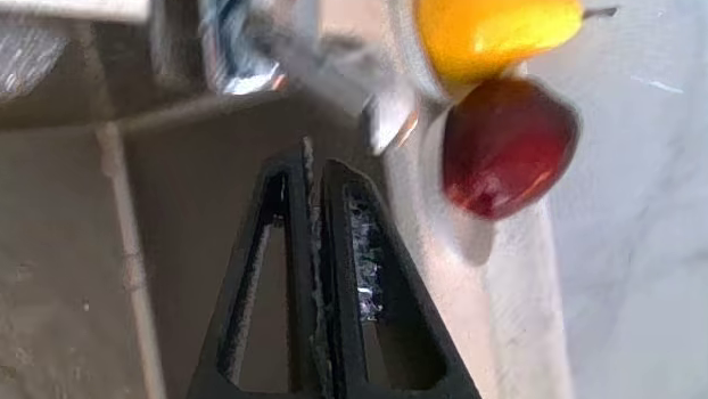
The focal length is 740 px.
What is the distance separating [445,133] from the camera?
0.470 metres

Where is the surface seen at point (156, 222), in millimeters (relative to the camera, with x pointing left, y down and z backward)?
(142, 16, -511)

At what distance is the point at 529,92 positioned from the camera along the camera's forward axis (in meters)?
0.470

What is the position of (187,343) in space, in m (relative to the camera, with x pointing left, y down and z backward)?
(0.119, 0.102, -0.512)

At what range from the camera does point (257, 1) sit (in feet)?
0.586

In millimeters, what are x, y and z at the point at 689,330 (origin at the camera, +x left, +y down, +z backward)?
(-215, 85, -521)

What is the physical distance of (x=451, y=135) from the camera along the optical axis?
46.8 centimetres

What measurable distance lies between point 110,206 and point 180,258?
64mm

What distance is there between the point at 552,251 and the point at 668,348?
9.5 cm

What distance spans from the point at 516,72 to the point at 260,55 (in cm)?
34.8

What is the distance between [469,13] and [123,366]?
328 millimetres

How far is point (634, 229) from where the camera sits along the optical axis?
1.728ft

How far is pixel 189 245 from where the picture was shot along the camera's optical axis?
0.502m

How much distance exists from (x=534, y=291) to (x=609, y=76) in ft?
0.511

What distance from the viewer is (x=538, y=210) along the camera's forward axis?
21.54 inches

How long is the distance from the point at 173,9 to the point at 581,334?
0.442 m

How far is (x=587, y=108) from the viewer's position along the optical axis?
0.529 metres

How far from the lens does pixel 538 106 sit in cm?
46.3
